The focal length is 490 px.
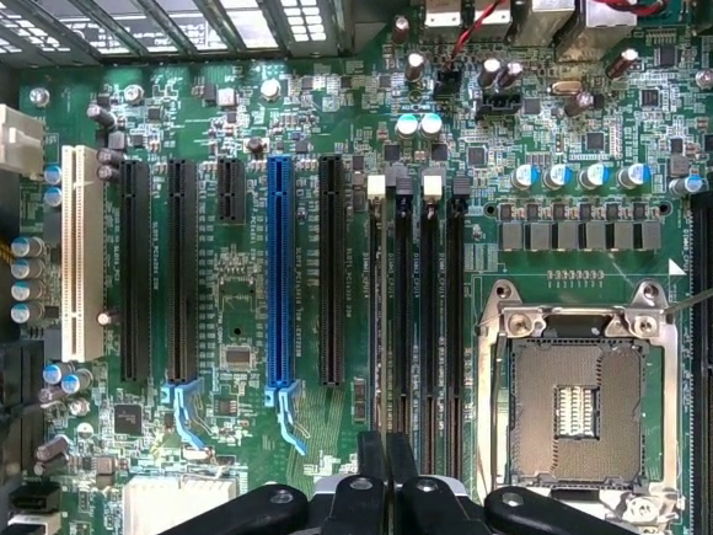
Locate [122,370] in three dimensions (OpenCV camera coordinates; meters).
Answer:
(-0.095, 0.042, 0.192)

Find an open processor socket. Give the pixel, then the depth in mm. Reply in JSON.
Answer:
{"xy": [573, 407], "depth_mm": 191}

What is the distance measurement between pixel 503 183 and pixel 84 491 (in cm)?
21.7

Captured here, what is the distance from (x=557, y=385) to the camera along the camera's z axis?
0.627 ft

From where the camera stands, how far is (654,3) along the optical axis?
0.593 feet

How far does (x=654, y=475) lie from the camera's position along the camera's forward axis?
0.623 feet

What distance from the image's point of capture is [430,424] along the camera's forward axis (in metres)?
0.19

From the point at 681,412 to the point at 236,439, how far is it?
17.7cm

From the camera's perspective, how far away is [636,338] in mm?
187

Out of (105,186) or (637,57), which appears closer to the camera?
(637,57)

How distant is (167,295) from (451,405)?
123 mm

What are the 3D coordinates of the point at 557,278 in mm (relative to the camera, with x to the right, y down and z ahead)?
(79, 4, 192)

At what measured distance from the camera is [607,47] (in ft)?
0.59

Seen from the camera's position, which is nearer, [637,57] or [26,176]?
[637,57]

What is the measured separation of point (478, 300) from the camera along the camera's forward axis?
0.636 ft

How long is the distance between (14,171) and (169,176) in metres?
0.07

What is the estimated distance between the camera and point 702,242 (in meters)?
0.19

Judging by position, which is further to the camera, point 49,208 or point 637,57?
point 49,208
